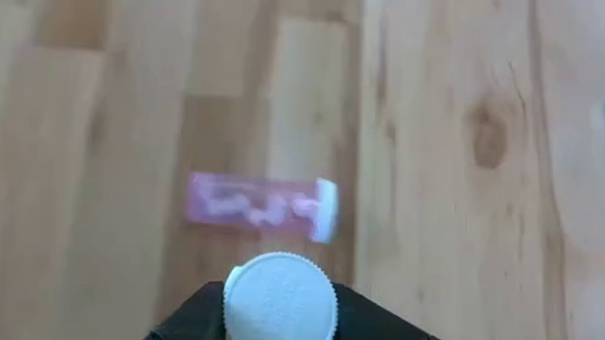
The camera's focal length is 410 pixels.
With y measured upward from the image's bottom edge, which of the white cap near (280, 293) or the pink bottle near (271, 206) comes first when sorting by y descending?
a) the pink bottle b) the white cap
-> a) the pink bottle
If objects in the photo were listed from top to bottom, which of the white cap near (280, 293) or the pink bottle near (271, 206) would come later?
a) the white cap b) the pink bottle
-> a) the white cap
